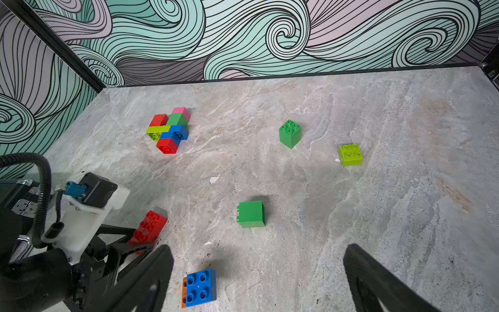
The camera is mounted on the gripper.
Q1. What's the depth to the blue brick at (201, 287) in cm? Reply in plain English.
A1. The distance between the lens and the blue brick at (201, 287) is 22.2 cm.

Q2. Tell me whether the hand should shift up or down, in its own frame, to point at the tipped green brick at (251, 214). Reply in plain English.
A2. In the gripper's own frame, pointing straight at the tipped green brick at (251, 214) requires the gripper to move down.

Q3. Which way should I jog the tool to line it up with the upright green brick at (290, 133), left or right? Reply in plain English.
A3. The side of the gripper that the upright green brick at (290, 133) is on is the right.

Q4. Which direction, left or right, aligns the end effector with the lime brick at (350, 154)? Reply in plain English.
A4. To reach the lime brick at (350, 154), the hand has to go right.

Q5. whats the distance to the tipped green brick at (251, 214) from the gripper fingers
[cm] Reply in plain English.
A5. The straight-line distance between the gripper tips and the tipped green brick at (251, 214) is 19.2 cm.

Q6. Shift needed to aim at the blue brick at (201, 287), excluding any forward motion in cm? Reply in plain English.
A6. Depth aside, aligning with the blue brick at (201, 287) needs a move of 6.8 cm to the left and 15.3 cm down.

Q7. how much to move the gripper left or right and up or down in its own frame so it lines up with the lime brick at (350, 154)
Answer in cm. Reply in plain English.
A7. Aligning the claw with the lime brick at (350, 154) in the gripper frame takes 17.4 cm to the right and 5.6 cm down.

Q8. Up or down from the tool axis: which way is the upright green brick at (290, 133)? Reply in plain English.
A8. In gripper coordinates, the vertical direction toward the upright green brick at (290, 133) is down.

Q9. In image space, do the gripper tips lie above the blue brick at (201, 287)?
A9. Yes.

